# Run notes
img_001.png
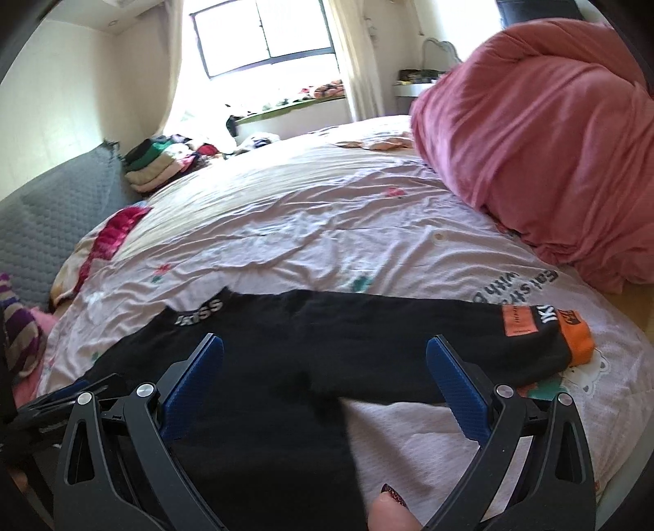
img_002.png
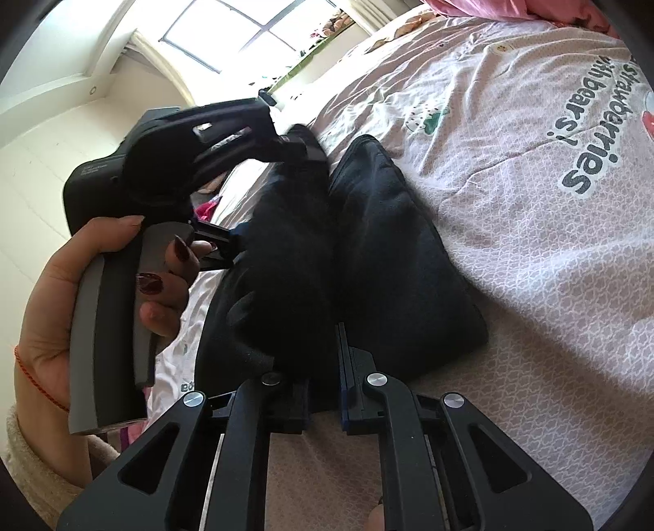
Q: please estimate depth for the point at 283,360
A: 8.7 cm
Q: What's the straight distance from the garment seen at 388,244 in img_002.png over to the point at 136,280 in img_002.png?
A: 12.4 cm
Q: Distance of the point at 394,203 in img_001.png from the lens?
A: 51.4 cm
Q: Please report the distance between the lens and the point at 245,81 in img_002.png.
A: 218.9 cm
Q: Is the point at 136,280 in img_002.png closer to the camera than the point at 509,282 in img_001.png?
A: yes
